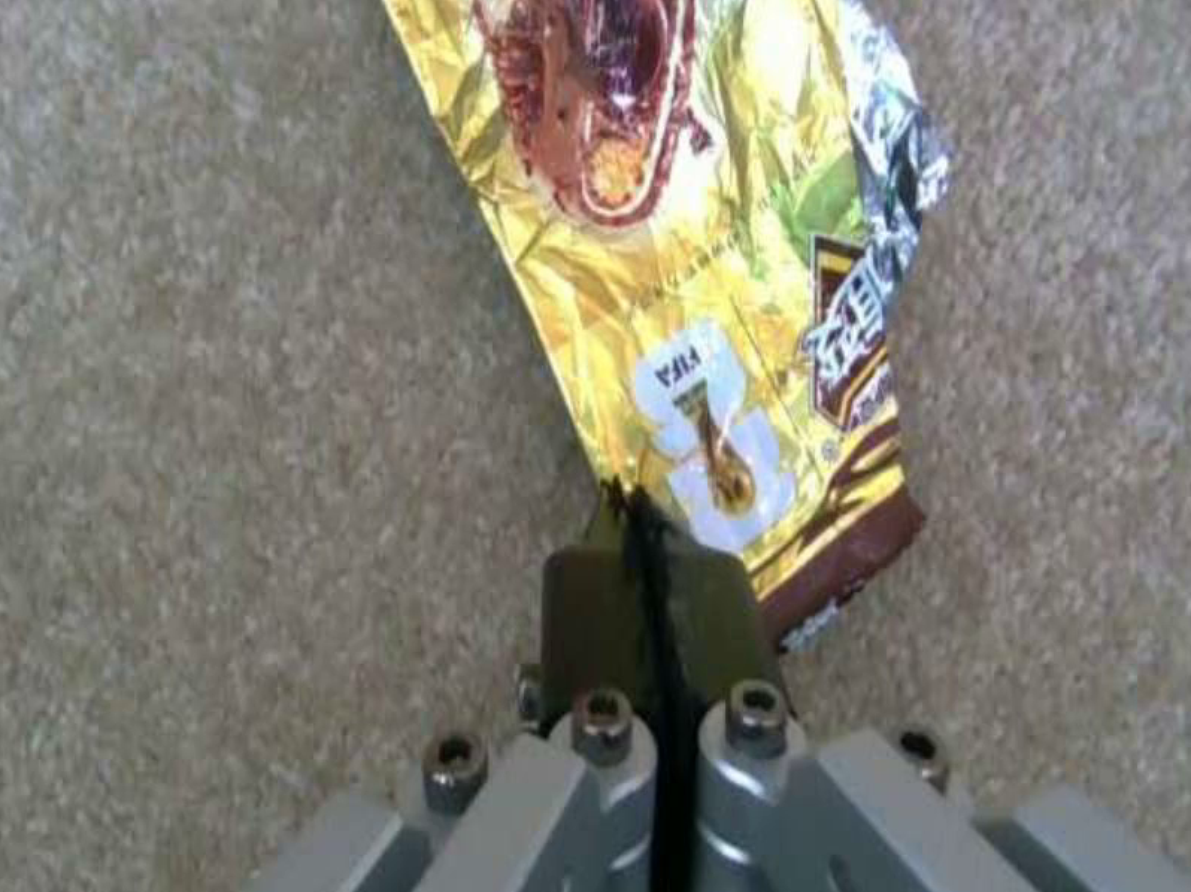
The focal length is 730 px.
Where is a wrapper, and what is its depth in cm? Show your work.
Pixel: (684, 279)
Opposite edges: (539, 339), (945, 154)
Span in pixels = √((945 - 539)² + (339 - 154)²) = 446 px
True span ≈ 7.6 cm
Distance from the camera = focal length × true span / span in pixels = 730 × 7.6 / 446 = 12.4 cm
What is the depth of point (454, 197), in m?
0.139
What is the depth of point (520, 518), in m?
0.141
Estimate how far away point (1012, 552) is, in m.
0.145
